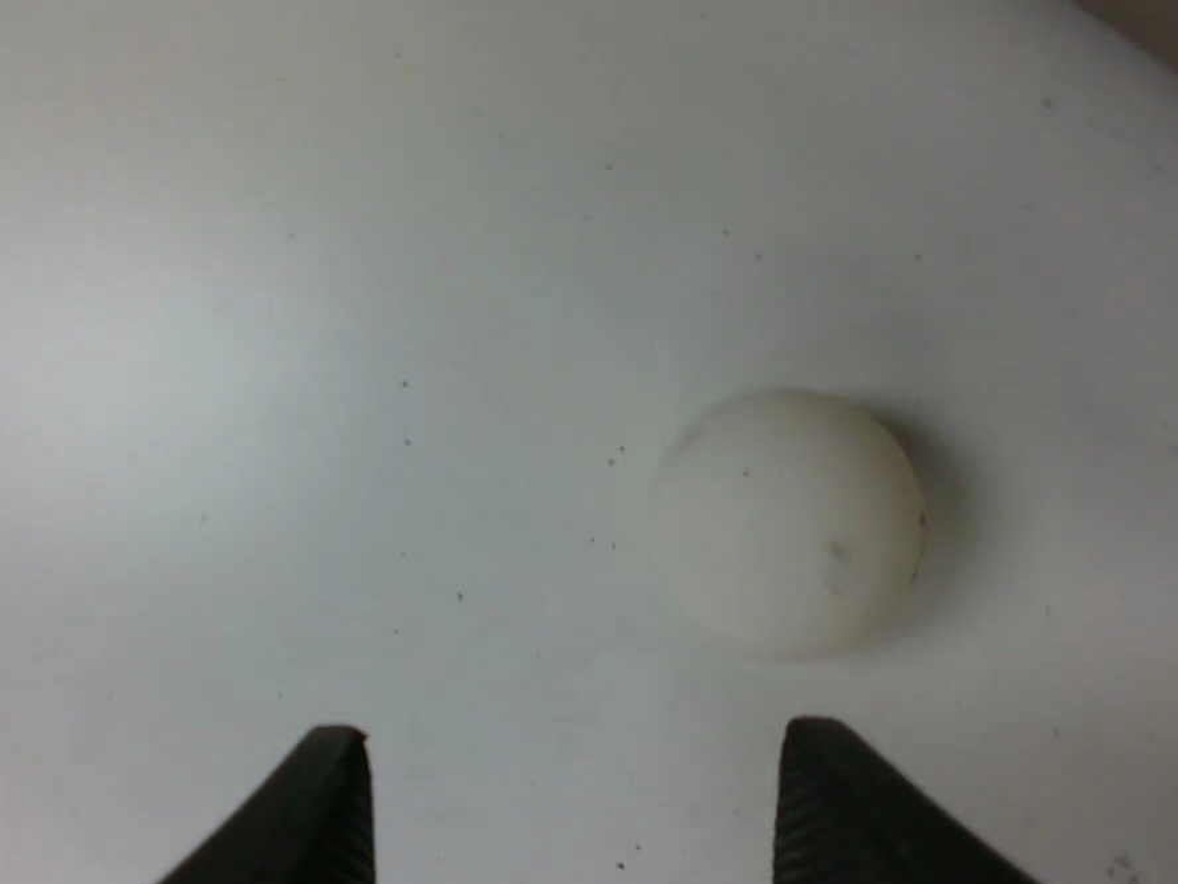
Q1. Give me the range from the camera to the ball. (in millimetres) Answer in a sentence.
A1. From the lens, the ball is about 192 mm away.

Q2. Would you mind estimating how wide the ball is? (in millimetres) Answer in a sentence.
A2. The ball measures 43 mm across.

